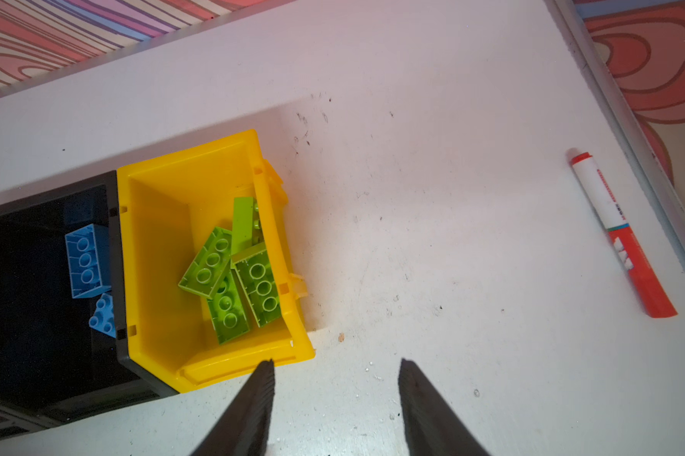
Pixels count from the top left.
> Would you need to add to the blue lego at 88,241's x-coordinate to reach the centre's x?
yes
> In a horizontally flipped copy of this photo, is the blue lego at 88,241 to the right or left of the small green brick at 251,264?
right
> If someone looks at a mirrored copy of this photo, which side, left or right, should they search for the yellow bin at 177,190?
right
